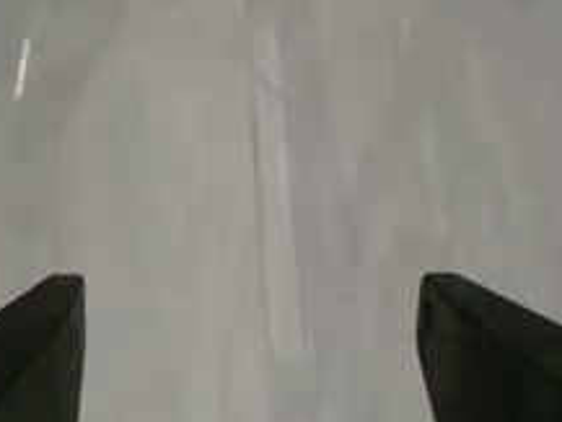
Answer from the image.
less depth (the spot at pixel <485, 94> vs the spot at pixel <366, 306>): the spot at pixel <366, 306>
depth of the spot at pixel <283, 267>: 0.195 m
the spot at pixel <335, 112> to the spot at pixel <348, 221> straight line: 0.034 m
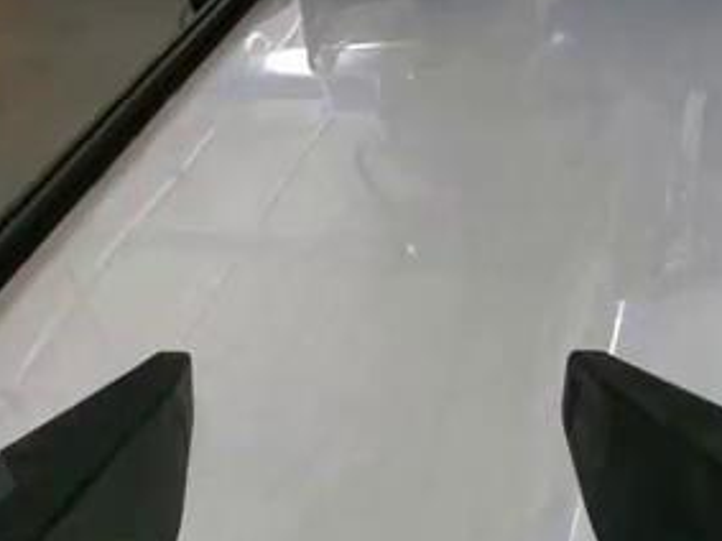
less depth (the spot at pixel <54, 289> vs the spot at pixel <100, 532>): the spot at pixel <100, 532>
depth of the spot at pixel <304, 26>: 0.577 m
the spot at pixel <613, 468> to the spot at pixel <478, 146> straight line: 0.342 m
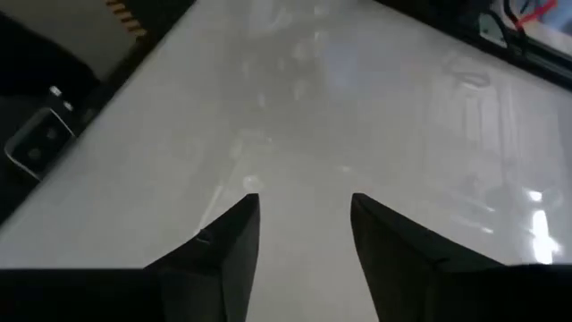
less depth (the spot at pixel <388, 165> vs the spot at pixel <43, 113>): the spot at pixel <43, 113>
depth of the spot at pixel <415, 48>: 0.428 m
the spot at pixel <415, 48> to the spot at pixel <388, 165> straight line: 0.218 m
